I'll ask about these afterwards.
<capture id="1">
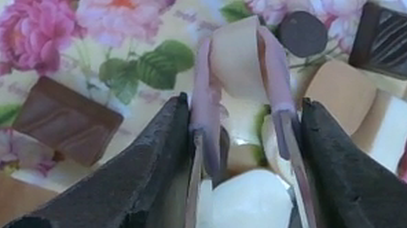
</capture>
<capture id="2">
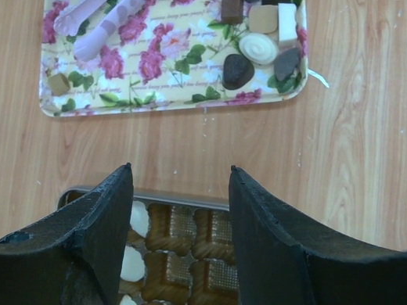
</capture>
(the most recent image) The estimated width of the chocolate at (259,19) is 2.6 cm.
